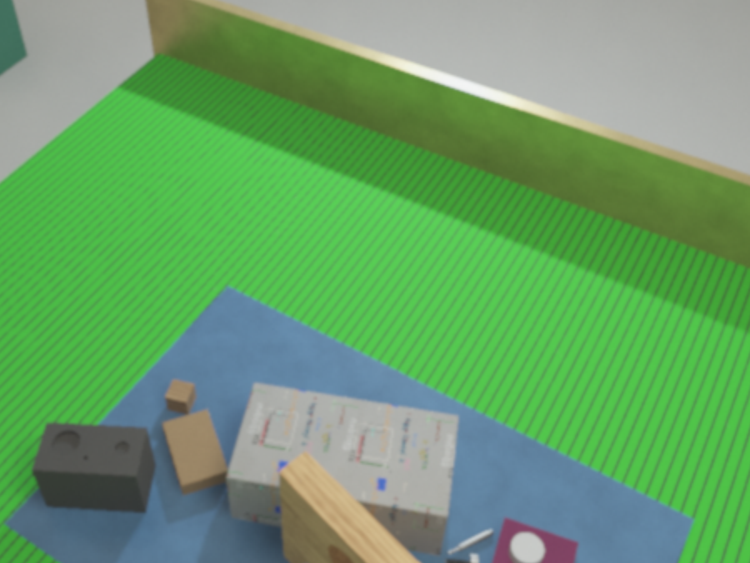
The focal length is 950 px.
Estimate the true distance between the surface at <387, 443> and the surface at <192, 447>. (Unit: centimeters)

22

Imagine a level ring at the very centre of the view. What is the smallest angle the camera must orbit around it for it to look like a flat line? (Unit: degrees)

48

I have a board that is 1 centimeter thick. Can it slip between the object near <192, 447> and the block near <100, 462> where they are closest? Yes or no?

Yes

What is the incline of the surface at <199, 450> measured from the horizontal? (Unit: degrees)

0

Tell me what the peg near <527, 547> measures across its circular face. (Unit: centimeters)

3

